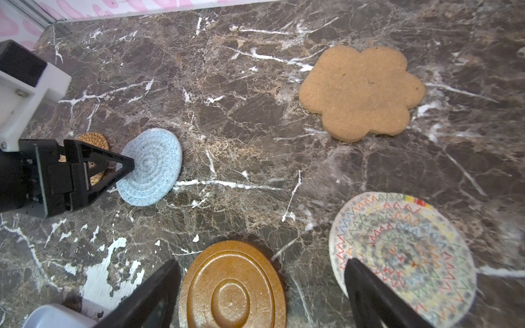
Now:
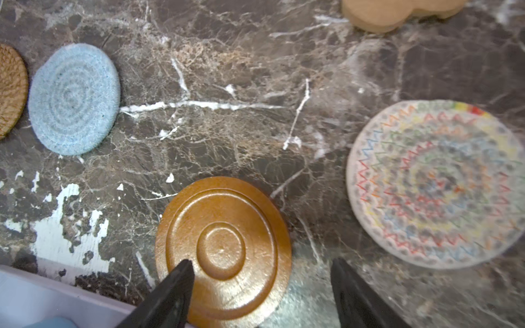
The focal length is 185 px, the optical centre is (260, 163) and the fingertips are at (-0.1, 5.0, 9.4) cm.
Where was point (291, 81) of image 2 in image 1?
[288, 171]
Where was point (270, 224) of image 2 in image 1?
[270, 283]
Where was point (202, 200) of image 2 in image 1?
[219, 259]
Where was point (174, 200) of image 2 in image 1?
[198, 257]
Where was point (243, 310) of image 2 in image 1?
out of view
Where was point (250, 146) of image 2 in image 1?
[257, 217]
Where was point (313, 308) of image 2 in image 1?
out of view
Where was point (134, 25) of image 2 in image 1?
[183, 126]
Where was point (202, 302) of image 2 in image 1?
out of view
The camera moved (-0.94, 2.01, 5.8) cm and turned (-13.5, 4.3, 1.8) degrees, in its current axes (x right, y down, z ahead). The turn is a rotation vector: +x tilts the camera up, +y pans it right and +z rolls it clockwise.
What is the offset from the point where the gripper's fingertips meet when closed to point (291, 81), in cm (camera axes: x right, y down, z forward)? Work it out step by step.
Same point in image 1: (288, 171)
Lens distortion: small, but non-square pixels can throw off triangulation
Estimated depth ≈ 14.8 cm
Right of the camera ≈ 2.4 cm
Down from the camera ≈ -6.1 cm
Offset = (right, down, depth) - fingertips = (2.4, -6.1, 14.8) - (-0.1, 5.0, 9.4) = (2.5, -11.1, 5.4) cm
Between the fingers? no
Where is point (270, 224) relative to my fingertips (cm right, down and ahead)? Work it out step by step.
Same point in image 1: (270, 283)
Lens distortion: small
Without the rotation = (270, 283) rotated by (13.5, -4.3, -1.8) degrees = (258, 228)
Disparity in x = 258 - 270 = -12 px
Pixels from centre = 258 - 260 = -2 px
Depth = (focal length · move right - pixels from centre · move ahead) / disparity = (185 · (-0.94) - (-2) · 5.8) / (-12) = (-173.9 - (-11.6)) / (-12) = -162.3 / (-12) = 13.5 cm
Right of the camera ≈ 0.7 cm
Down from the camera ≈ 4.2 cm
Offset = (right, down, depth) - fingertips = (0.7, 4.2, 13.5) - (-0.1, 5.0, 9.4) = (0.8, -0.8, 4.1) cm
Between the fingers? no
